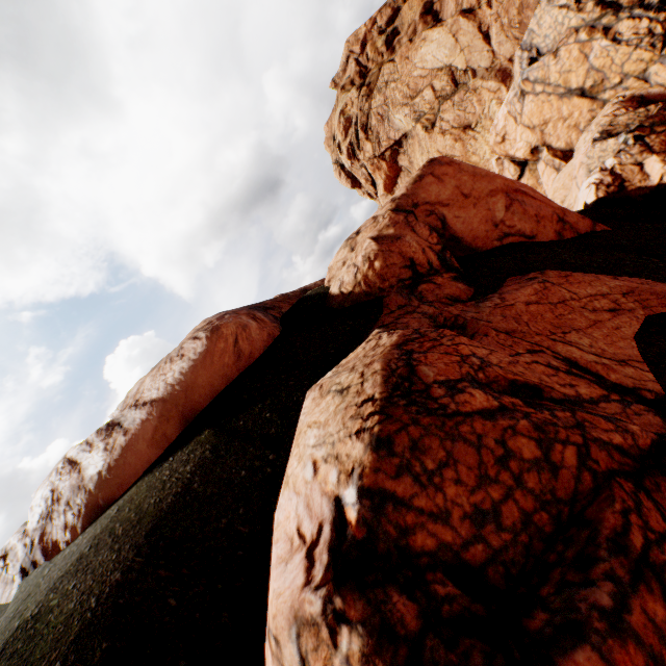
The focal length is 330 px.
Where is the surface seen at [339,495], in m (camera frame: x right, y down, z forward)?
(0.06, 1.33, 2.71)

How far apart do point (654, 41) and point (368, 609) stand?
2543 cm

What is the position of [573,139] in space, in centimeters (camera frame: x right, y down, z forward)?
(1463, -1172, 2022)

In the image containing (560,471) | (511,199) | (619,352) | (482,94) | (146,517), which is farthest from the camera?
(482,94)

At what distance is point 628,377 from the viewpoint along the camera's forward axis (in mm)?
4328

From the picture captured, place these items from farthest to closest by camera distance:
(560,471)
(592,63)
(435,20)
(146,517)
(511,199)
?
(435,20) → (592,63) → (511,199) → (146,517) → (560,471)

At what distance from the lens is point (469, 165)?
349 inches

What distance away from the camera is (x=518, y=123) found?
22156 mm

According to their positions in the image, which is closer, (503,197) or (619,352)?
(619,352)

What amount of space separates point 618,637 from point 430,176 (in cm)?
906

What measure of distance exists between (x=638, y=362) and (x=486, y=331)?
6.55ft

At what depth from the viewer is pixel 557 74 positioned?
19.1 metres

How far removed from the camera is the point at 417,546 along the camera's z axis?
7.93ft

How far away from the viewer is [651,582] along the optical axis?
2018 mm

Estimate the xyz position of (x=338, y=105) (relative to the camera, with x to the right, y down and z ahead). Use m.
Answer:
(0.69, -27.23, 39.88)

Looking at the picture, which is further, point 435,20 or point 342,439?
point 435,20

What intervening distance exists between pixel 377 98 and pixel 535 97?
62.3 ft

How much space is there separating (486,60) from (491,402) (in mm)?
36189

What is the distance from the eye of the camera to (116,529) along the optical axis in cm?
452

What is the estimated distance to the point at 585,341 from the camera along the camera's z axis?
188 inches

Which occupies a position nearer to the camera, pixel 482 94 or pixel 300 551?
pixel 300 551

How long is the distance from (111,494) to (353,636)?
4.85 metres

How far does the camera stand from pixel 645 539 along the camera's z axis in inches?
86.8
